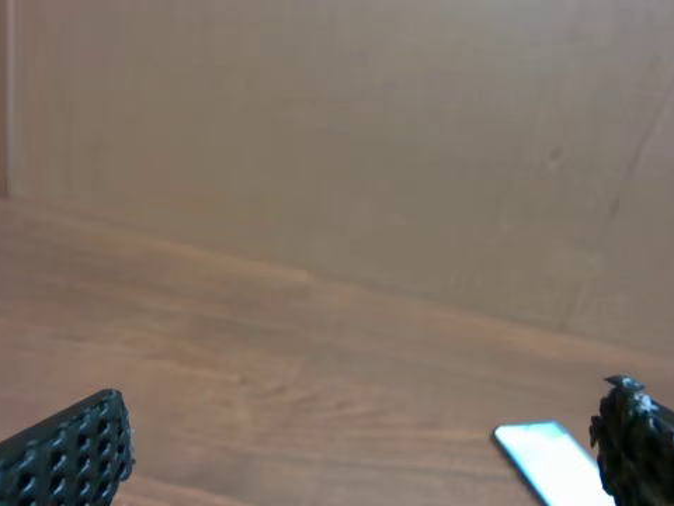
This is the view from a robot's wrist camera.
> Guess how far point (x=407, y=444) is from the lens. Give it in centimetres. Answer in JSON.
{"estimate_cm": 37.6}
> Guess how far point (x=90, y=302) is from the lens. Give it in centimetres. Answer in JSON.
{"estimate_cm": 46.9}
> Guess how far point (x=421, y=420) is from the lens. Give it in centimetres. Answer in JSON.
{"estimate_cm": 40.6}
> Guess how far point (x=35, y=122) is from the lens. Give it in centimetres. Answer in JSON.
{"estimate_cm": 61.8}
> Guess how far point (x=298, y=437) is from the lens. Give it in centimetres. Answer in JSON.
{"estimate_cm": 35.9}
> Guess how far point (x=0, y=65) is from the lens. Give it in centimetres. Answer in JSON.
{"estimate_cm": 59.8}
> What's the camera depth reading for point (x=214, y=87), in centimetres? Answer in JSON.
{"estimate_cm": 58.1}
